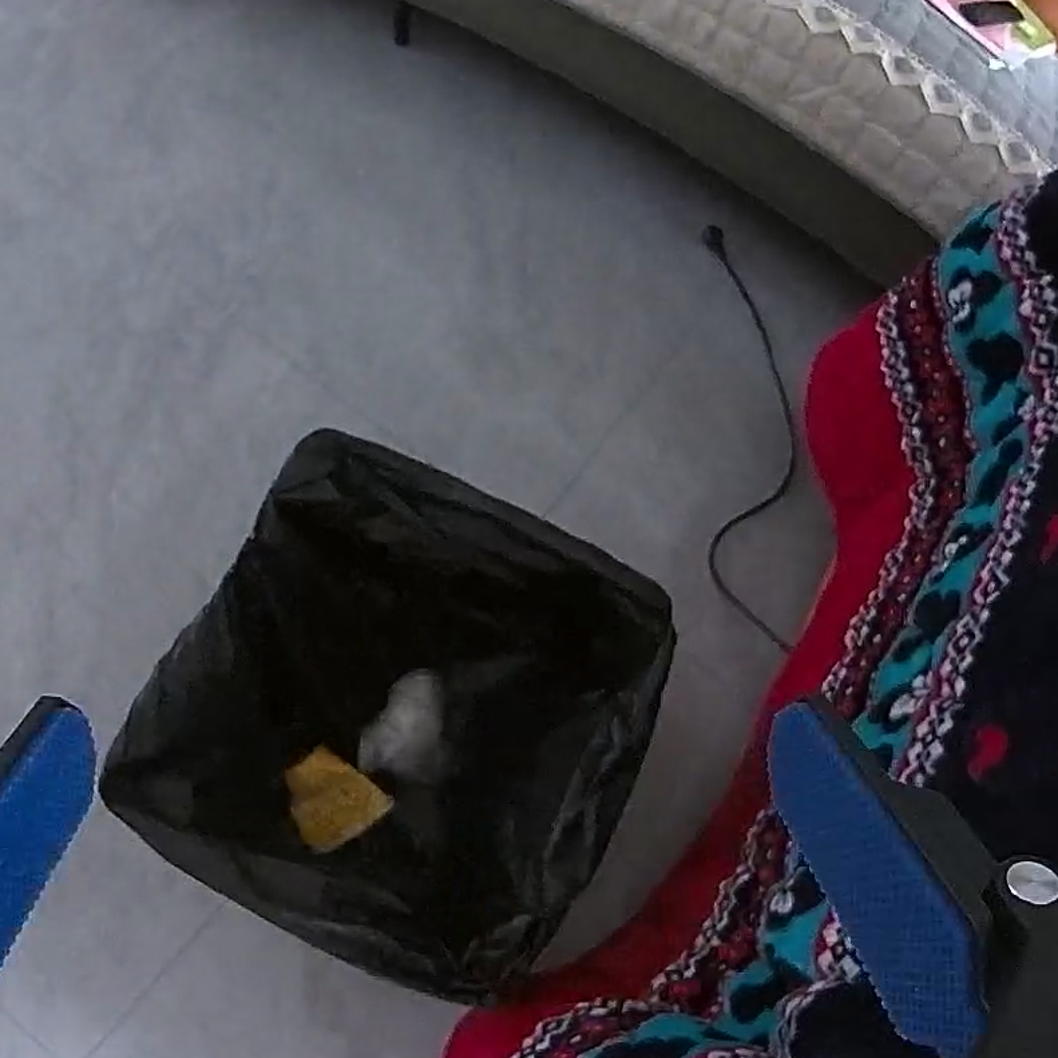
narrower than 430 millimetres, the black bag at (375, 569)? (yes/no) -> yes
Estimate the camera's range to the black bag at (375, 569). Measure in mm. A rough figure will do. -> 687 millimetres
